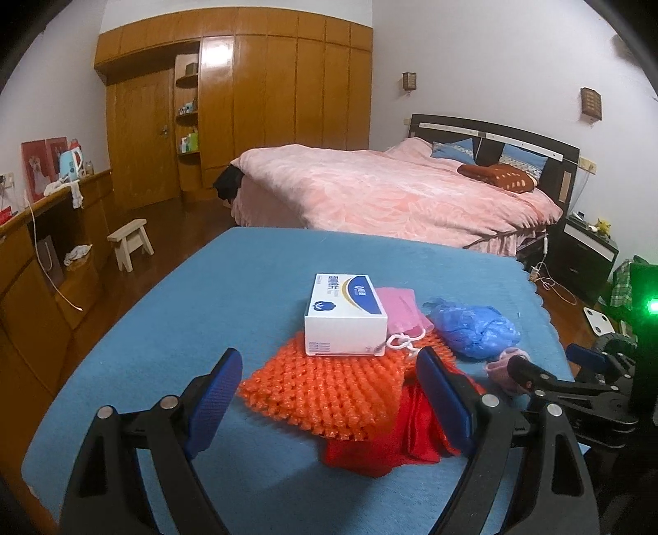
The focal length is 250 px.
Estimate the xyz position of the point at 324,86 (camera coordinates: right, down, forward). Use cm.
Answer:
(-5.8, -245.0, 249.6)

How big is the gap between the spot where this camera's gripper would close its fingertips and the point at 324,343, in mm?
36

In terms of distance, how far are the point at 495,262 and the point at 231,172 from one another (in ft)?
5.233

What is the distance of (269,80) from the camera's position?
7.115 ft

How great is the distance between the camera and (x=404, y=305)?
20.6 centimetres

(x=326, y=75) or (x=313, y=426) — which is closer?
(x=313, y=426)

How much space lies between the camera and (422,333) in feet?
0.578

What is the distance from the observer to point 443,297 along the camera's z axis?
0.306m

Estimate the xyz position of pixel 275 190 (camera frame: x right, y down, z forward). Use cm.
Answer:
(-17.9, -30.1, 79.2)

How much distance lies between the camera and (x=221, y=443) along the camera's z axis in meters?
0.146

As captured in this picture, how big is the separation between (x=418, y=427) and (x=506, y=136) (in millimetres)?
2449

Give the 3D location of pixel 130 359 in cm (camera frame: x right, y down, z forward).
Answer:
(-21.2, 8.4, 19.7)

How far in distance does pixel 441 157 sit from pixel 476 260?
6.273ft

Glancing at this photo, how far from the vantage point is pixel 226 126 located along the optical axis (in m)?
2.261

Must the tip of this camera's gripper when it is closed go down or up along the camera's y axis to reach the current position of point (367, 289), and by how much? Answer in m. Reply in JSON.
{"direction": "up", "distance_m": 0.028}

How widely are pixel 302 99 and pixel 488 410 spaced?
3.327 m

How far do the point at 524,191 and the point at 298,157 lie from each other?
1.475 m

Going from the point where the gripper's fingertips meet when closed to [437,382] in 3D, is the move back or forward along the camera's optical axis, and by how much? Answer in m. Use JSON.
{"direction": "back", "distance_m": 0.042}

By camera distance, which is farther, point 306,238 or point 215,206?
point 215,206

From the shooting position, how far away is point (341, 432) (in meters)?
0.124

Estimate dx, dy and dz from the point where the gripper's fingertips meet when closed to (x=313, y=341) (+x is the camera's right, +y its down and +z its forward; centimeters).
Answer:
(-1.0, 0.6, 3.5)

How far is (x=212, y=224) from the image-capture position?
195.9 cm

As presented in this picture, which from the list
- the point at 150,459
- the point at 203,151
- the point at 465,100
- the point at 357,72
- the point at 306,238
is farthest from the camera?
the point at 357,72

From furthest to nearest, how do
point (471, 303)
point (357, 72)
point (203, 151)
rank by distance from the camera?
point (357, 72), point (203, 151), point (471, 303)

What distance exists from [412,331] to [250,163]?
4.374ft

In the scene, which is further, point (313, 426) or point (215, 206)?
point (215, 206)

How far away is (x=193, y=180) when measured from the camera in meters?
2.556
